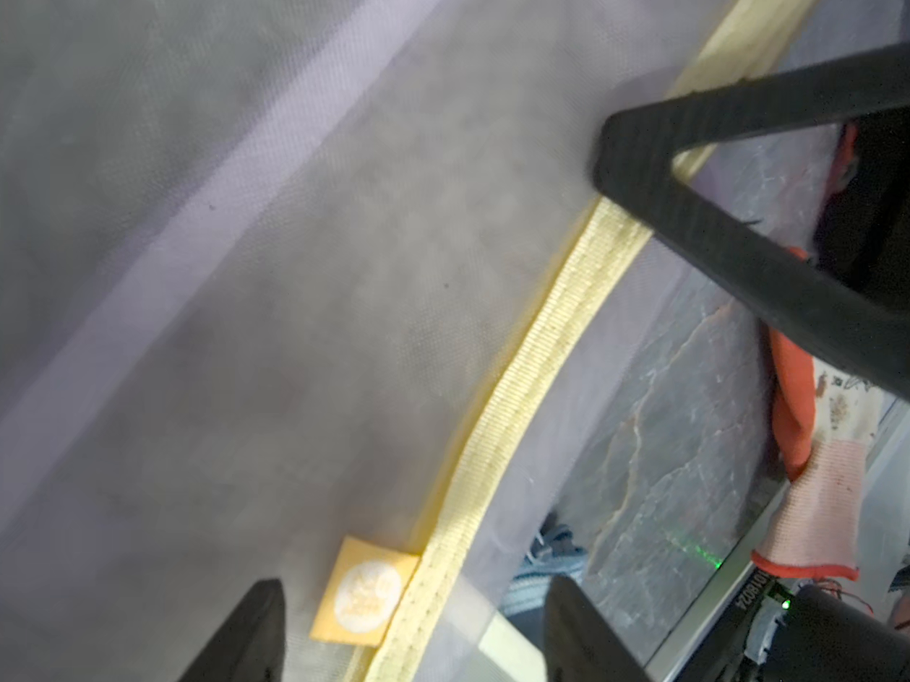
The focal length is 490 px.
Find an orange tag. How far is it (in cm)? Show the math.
Pixel: (370, 577)
Endpoints: (347, 643), (381, 548)
Span in the image = √((381 − 347)² + (643 − 548)²) = 101 px
True span ≈ 2.5 cm
Depth = focal length × true span ÷ span in the image = 490 × 2.5 ÷ 101 = 12.1 cm
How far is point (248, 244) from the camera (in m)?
0.094
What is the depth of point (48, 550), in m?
0.087
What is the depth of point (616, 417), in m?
0.173
